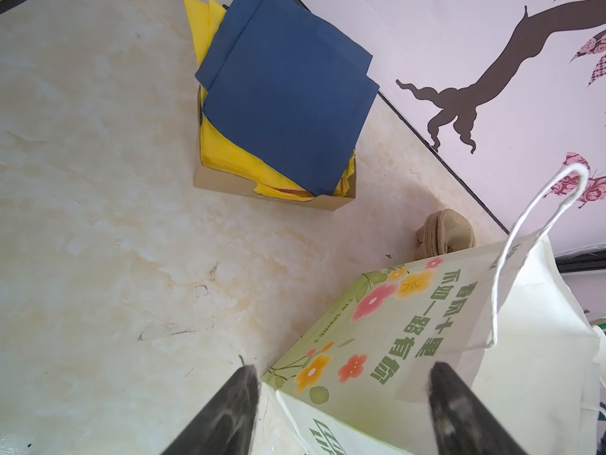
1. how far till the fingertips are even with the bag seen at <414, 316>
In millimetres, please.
Roughly 125 millimeters.
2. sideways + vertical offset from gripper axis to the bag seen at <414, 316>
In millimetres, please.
69 millimeters to the right / 92 millimeters down.
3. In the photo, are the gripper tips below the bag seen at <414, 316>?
Yes.
